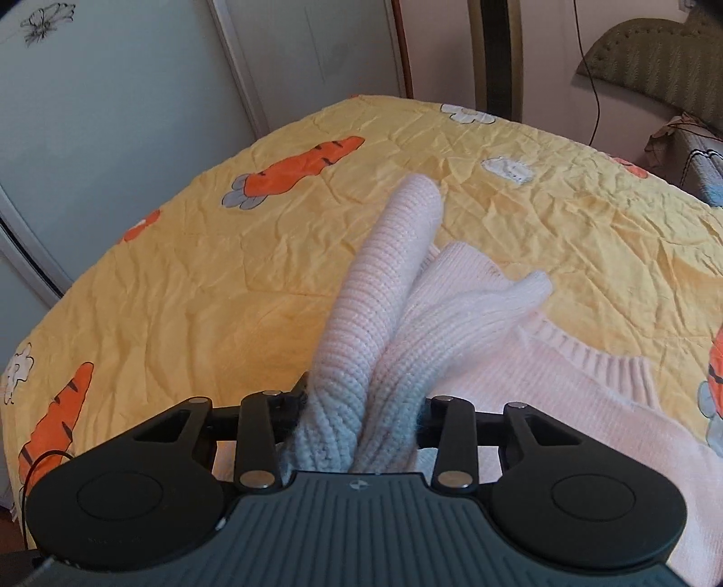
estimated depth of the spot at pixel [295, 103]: 911 mm
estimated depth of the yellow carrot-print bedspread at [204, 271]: 340 mm
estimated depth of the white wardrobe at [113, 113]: 543 mm
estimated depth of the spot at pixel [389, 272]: 128 mm
